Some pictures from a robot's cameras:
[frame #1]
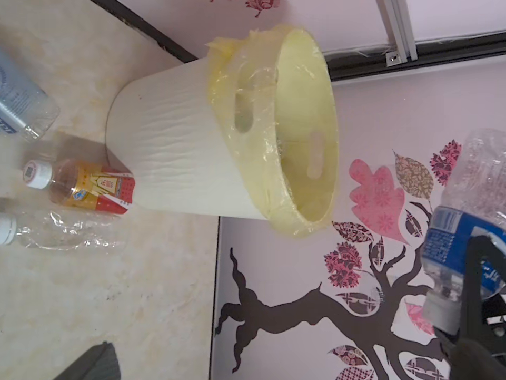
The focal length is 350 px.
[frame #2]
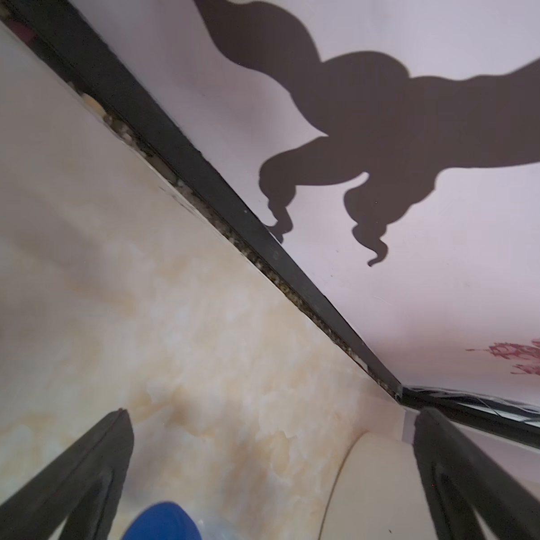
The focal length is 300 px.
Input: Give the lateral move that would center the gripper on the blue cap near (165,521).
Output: 4.3 centimeters left
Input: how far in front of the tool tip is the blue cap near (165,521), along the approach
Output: approximately 0.6 centimeters
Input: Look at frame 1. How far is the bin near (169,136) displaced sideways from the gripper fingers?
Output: 14.5 centimeters left
